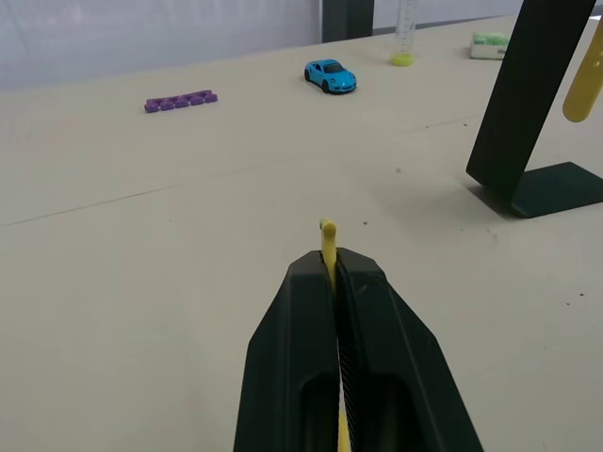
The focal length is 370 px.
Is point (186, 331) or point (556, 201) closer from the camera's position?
point (186, 331)

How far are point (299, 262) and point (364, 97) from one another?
43.9 centimetres

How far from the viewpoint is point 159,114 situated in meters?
0.464

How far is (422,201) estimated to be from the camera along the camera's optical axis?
0.290 metres

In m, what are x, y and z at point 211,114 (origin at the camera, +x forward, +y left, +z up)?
(0.456, 0.107, 0.138)

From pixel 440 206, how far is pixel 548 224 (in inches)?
2.99

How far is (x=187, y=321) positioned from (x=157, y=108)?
0.350m

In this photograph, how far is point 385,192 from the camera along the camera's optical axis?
30.2 cm

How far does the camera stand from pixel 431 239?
0.836ft

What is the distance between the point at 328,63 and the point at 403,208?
1.017 ft

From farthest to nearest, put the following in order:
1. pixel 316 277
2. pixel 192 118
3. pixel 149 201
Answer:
1. pixel 192 118
2. pixel 149 201
3. pixel 316 277

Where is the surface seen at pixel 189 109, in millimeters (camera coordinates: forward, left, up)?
(470, 138, 149)

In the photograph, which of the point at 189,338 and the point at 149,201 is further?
the point at 149,201

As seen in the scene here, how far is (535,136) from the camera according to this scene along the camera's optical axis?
227 millimetres

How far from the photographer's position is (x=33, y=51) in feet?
2.360

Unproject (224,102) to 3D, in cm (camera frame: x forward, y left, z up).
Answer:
(48.5, 9.6, 16.4)

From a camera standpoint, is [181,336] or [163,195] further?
[163,195]

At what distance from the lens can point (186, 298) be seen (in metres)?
0.226

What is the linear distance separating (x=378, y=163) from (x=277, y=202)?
107 millimetres

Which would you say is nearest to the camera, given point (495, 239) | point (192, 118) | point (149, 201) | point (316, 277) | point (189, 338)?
point (316, 277)

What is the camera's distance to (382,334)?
0.063 meters

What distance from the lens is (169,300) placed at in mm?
225

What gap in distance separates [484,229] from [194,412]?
220 millimetres
